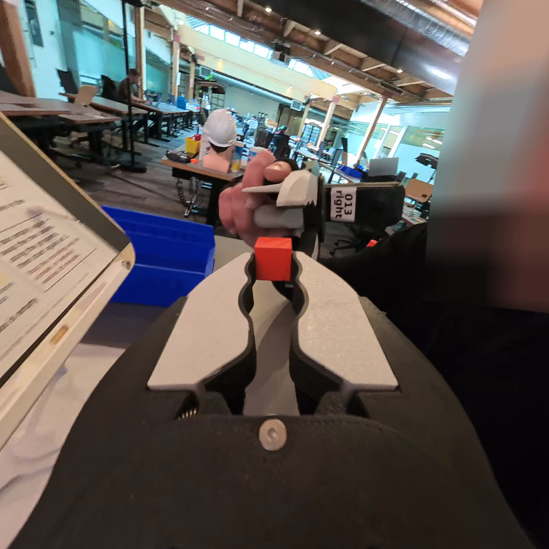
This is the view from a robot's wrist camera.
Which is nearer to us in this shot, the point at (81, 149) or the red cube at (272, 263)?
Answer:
red cube at (272, 263)
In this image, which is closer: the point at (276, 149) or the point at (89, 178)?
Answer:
point at (89, 178)
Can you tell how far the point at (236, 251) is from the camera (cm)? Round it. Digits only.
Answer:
72
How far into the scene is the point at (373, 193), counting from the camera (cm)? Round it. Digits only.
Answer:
25
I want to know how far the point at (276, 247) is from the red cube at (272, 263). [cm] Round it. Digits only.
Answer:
1
